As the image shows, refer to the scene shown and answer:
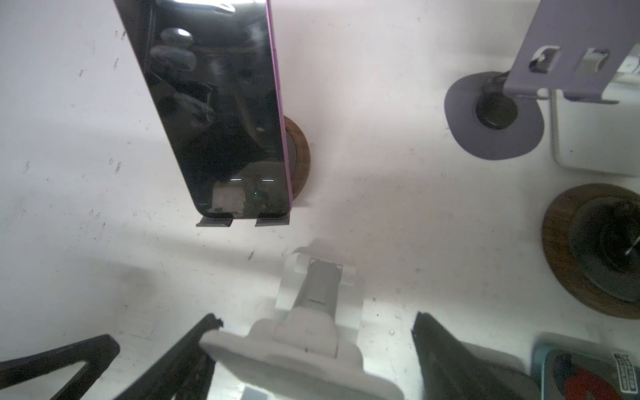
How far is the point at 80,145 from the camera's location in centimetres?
22.7

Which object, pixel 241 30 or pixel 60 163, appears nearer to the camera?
pixel 241 30

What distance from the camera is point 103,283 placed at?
0.639 feet

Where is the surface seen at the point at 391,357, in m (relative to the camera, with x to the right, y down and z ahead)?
(0.055, 0.112, 0.168)

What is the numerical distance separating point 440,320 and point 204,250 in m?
0.200

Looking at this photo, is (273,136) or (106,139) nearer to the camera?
(273,136)

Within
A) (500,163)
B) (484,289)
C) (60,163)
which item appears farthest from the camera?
(60,163)

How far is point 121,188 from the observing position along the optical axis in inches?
8.41

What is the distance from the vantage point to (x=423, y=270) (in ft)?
0.592

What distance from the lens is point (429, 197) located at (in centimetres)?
19.3

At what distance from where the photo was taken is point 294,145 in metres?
0.202

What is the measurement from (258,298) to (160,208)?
0.396 ft

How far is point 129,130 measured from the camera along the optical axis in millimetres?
227

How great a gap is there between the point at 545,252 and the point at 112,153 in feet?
1.296

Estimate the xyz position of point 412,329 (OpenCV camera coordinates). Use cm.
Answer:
(7.2, 9.4, 17.2)

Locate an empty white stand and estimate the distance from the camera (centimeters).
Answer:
(294, 349), 6.8 centimeters

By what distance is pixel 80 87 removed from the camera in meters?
0.243

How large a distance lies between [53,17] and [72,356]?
1.194 ft
